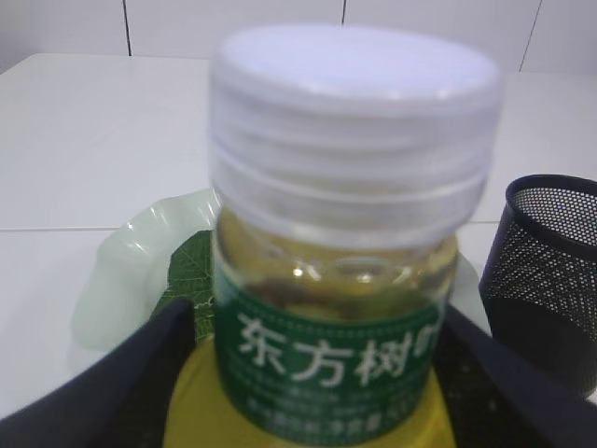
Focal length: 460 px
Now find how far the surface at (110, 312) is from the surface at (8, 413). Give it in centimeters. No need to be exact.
7 centimetres.
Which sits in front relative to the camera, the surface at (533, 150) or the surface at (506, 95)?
The surface at (533, 150).
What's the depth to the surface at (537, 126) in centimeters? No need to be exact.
67 centimetres.
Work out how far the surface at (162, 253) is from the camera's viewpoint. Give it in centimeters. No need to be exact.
29 centimetres.
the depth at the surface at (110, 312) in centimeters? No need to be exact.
23 centimetres.
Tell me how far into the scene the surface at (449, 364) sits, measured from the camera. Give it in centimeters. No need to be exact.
10 centimetres.
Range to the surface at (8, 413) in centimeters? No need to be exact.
23 centimetres.
